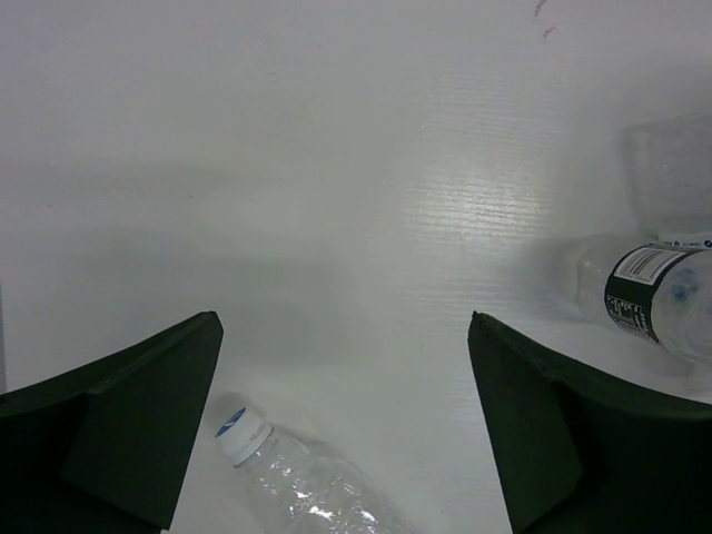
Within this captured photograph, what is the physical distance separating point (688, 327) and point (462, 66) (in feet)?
0.652

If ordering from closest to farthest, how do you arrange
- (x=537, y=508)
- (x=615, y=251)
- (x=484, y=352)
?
(x=537, y=508), (x=484, y=352), (x=615, y=251)

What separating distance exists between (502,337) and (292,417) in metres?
0.231

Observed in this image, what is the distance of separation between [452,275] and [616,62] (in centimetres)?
17.7

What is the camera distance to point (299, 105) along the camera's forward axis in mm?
283

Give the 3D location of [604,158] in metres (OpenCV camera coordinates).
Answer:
(0.166, -0.074, 0.293)

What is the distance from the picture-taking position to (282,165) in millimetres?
288

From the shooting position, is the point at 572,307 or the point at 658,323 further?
the point at 572,307

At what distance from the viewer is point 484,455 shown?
31.9cm

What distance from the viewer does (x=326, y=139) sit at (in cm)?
28.6

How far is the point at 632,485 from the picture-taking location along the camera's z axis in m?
0.061

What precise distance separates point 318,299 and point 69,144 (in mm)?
192

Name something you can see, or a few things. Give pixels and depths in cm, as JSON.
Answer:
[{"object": "dark-labelled bottle", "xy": [656, 303], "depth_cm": 21.8}, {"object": "plain bottle", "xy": [292, 481], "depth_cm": 30.7}]

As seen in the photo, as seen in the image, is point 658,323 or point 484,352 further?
point 658,323

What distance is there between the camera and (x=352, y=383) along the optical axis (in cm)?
30.9

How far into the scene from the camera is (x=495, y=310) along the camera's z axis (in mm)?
306

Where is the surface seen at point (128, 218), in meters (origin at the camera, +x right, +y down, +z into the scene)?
(-0.155, -0.033, 0.289)

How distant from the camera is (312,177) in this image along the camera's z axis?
0.949 ft
